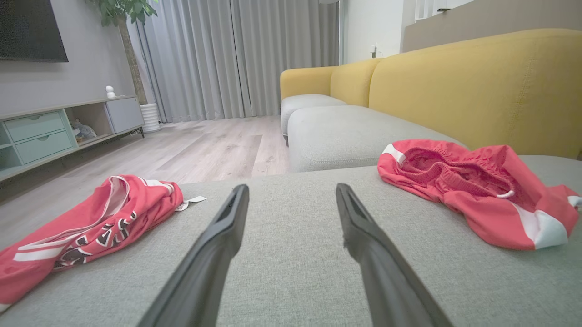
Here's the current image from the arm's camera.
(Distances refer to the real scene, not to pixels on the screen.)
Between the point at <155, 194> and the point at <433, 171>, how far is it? ~42.9 cm.
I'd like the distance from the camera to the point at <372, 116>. ~110.6 cm.
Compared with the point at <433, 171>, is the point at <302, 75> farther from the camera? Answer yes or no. Yes.
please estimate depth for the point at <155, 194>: ~34.1 cm.
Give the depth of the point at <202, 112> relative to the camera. ~361.7 cm.
